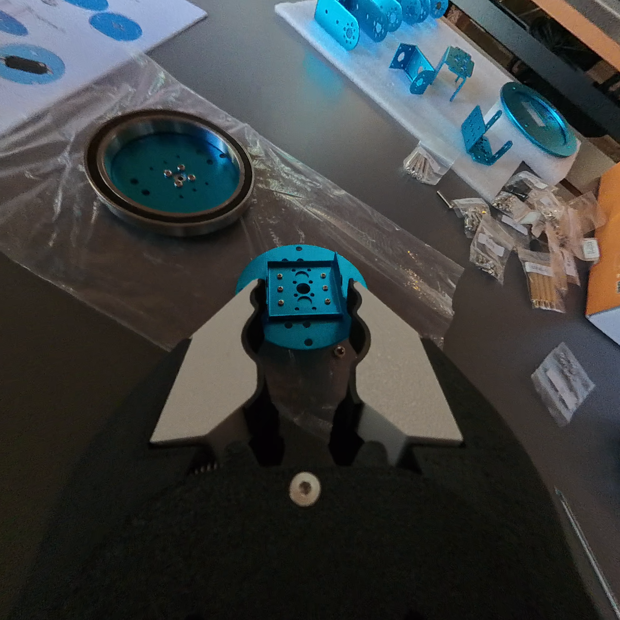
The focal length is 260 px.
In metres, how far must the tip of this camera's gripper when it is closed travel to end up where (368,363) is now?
0.08

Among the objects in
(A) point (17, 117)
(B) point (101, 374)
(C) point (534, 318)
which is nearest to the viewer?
(B) point (101, 374)

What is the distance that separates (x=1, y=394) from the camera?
0.369ft

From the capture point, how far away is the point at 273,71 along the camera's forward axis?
247mm

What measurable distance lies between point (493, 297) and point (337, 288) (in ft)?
0.50

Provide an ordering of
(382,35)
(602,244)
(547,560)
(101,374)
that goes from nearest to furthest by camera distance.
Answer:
(547,560) < (101,374) < (602,244) < (382,35)

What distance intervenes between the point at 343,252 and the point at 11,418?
193 mm

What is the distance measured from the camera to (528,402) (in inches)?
7.42

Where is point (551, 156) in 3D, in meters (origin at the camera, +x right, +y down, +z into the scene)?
(0.285, -0.182, 0.308)

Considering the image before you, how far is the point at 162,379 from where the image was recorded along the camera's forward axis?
0.08m

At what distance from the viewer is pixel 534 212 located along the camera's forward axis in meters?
0.26

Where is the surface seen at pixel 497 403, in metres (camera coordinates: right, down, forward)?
(0.130, 0.065, 0.181)

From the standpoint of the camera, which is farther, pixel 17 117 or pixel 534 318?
pixel 534 318

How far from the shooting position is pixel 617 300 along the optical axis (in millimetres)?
220

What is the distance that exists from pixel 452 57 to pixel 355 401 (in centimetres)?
42.1

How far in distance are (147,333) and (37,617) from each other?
0.11 m

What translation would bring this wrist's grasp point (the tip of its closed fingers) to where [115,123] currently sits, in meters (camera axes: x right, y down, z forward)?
(-0.119, -0.100, 0.008)

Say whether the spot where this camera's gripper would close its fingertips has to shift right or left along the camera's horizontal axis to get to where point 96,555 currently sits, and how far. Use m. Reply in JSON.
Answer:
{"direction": "left", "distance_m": 0.034}

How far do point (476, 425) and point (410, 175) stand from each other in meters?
0.25

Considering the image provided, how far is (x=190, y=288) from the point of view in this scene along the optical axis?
15.1 cm

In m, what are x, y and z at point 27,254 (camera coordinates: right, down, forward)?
(-0.146, -0.029, 0.134)

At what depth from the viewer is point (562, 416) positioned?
192 mm

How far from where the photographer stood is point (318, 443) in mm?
140

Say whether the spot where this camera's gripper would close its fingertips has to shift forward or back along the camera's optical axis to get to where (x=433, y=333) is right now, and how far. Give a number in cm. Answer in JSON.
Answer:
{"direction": "forward", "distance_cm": 3.5}

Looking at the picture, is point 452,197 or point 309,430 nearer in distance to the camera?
point 309,430

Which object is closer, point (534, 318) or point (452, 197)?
point (534, 318)

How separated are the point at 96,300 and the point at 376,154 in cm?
25.0
